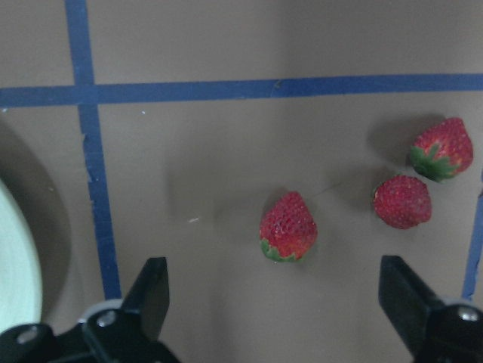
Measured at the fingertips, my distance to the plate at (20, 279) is 13.3 centimeters.
